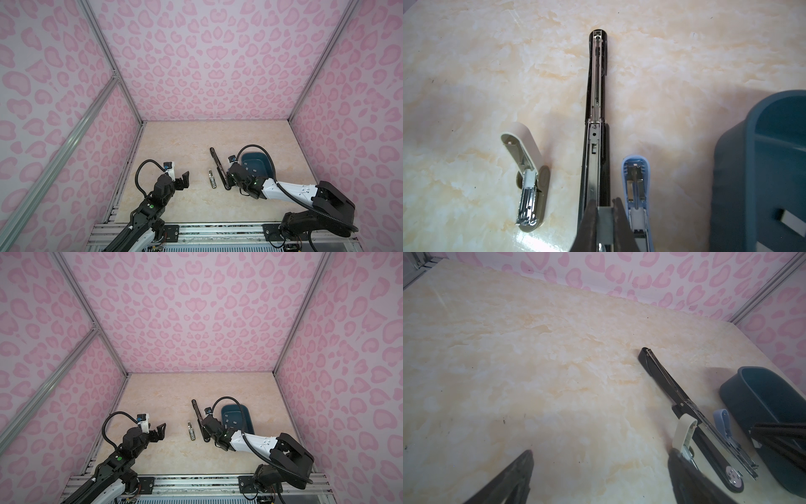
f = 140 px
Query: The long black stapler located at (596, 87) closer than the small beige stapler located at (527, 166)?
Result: No
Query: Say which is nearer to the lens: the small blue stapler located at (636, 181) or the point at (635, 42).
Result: From the camera's viewpoint, the closer of the small blue stapler located at (636, 181) and the point at (635, 42) is the small blue stapler located at (636, 181).
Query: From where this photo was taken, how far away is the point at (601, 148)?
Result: In this image, the depth of the point at (601, 148) is roughly 6.1 inches.
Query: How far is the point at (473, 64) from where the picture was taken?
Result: The distance from the camera to the point at (473, 64) is 10.1 inches.
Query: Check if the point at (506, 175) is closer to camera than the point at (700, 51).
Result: Yes
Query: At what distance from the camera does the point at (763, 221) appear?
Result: Along the camera's viewing axis, the point at (763, 221) is 5.4 inches out.
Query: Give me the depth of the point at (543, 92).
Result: The distance between the lens and the point at (543, 92) is 8.7 inches.
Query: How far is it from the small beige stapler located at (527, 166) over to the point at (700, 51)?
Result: The distance from the small beige stapler located at (527, 166) to the point at (700, 51) is 11.2 inches.
